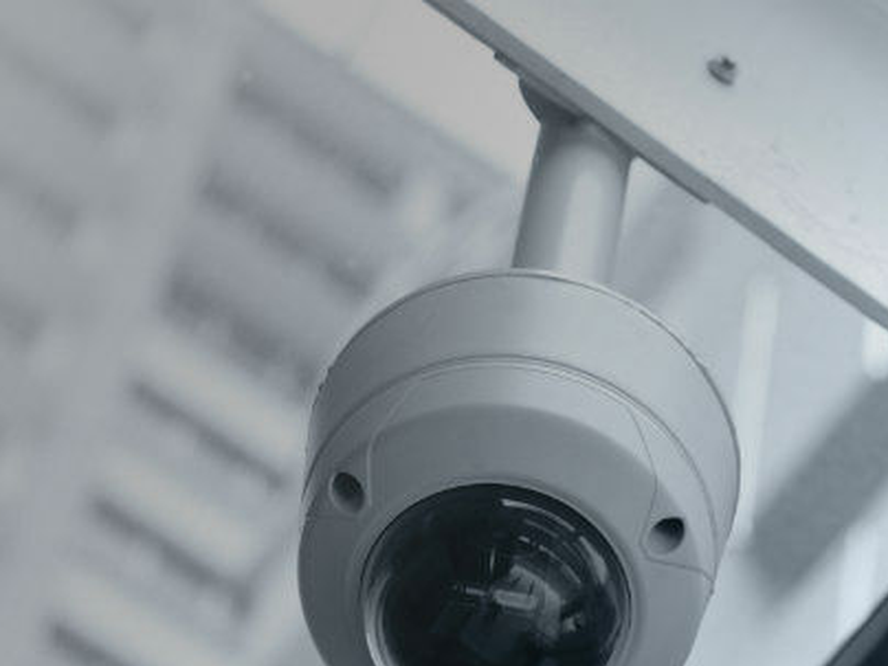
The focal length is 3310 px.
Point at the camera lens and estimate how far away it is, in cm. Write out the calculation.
Pixel: (493, 603)
Opposite edges: (363, 594), (625, 614)
Size in the image = sqrt((625 - 363)**2 + (614 - 594)**2) = 263 px
Physical size ~ 9.0 cm
Distance from the camera = focal length * physical size / size in the image = 3310 * 9.0 / 263 = 113.3 cm
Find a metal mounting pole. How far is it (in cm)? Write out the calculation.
Pixel: (572, 196)
Opposite edges: (568, 111), (572, 275)
Size in the image = sqrt((572 - 568)**2 + (275 - 111)**2) = 164 px
Physical size ~ 6.2 cm
Distance from the camera = focal length * physical size / size in the image = 3310 * 6.2 / 164 = 125.1 cm
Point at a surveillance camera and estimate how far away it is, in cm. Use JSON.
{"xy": [517, 489], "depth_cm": 113.2}
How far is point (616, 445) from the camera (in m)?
1.132
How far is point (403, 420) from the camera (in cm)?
113.8
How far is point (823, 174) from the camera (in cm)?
128.7
